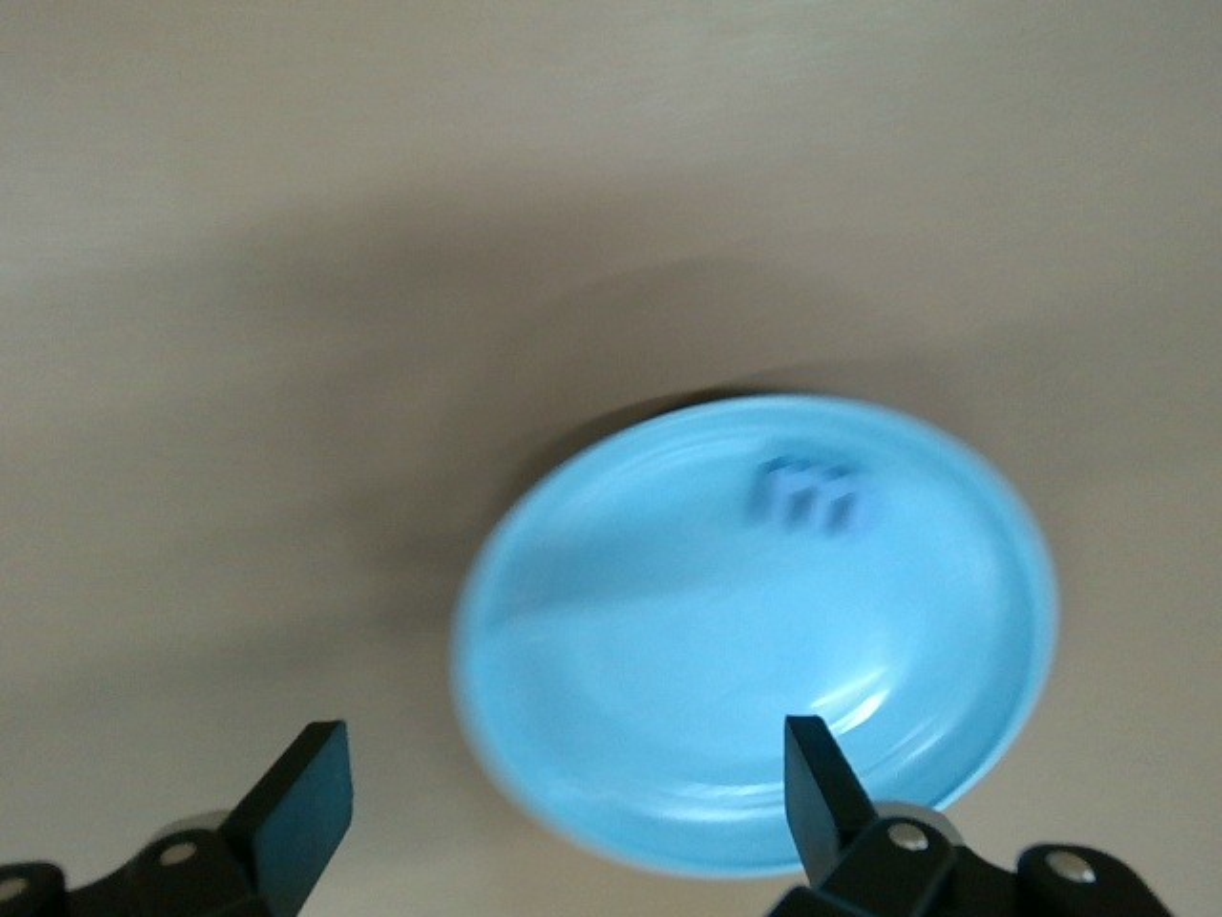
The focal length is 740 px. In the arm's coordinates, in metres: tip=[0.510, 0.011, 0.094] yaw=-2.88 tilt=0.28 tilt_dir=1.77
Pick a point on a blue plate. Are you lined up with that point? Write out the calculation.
Blue plate: at (749, 562)
Spot straight below the gripper: (584, 533)
Gap right in the image ≈ 0.057 m
Gap up in the image ≈ -0.013 m
Image right, in the arm's axes = (cos(yaw), sin(yaw)) = (cos(-2.88), sin(-2.88)) = (-0.966, -0.259)
Image up, in the arm's axes = (-sin(yaw), cos(yaw)) = (0.259, -0.966)
Move = gap right * image right + gap up * image up = 0.057 * (-0.966, -0.259) + (-0.013) * (0.259, -0.966) = (-0.058, -0.002) m
New position = tip + move = (0.510, 0.011) + (-0.058, -0.002) = (0.452, 0.009) m
Distance to move = sqrt((-0.058)^2 + (-0.002)^2) = 0.058 m
Lined up (within 0.02 m)? 0.058 >= 0.02, so no
